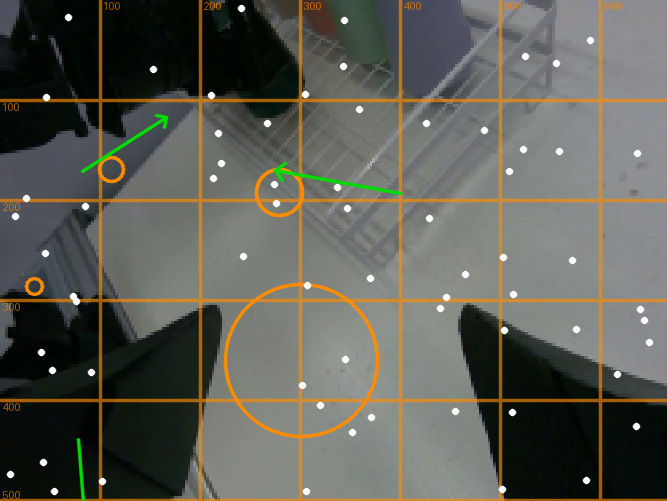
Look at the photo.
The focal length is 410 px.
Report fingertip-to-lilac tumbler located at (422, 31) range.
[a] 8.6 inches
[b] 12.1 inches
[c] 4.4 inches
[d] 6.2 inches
[b]
